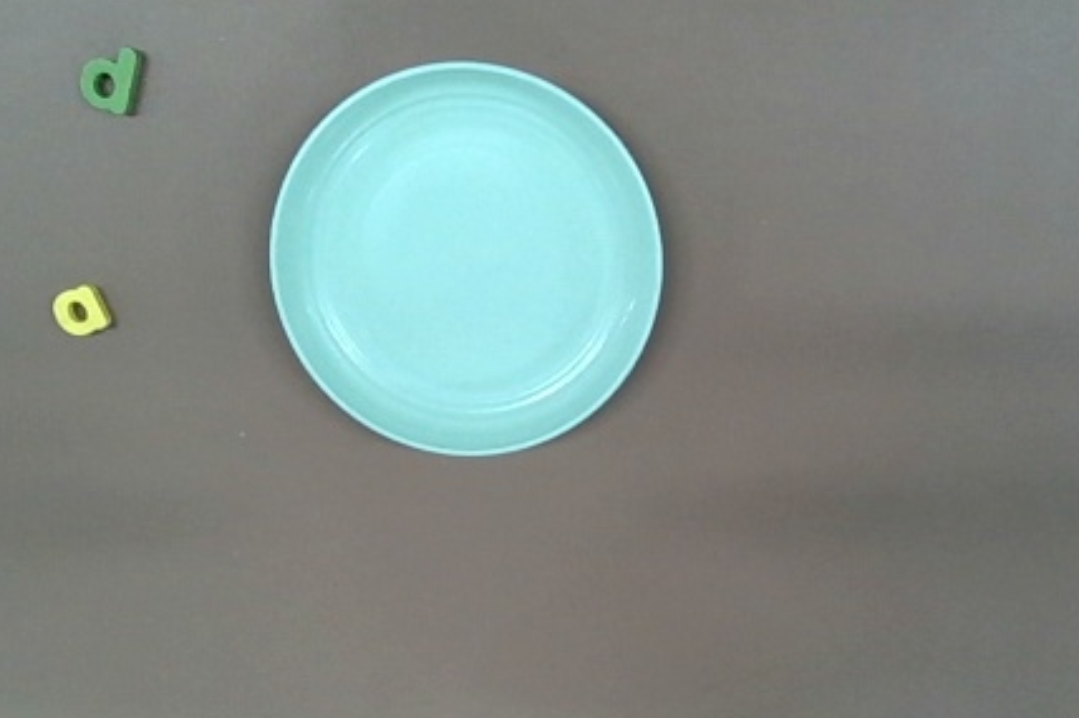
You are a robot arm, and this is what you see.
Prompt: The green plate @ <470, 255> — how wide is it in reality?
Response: 198 millimetres

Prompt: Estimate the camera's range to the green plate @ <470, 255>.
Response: 513 millimetres

